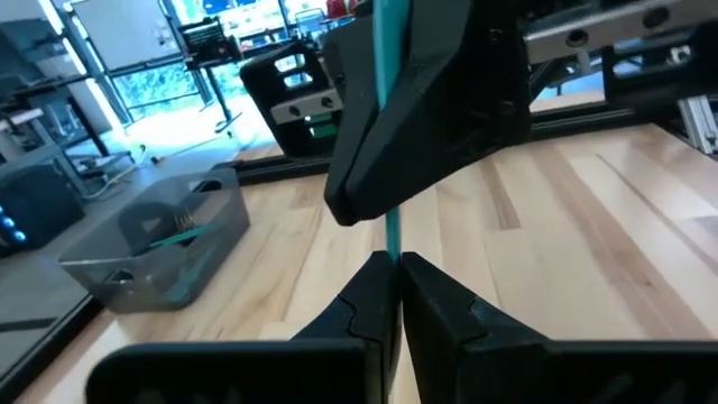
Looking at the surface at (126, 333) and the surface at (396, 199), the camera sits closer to the surface at (396, 199).
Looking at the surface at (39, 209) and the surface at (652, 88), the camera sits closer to the surface at (652, 88).
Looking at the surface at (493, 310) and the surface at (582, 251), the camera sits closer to the surface at (493, 310).
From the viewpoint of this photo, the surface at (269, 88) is 18 centimeters away.
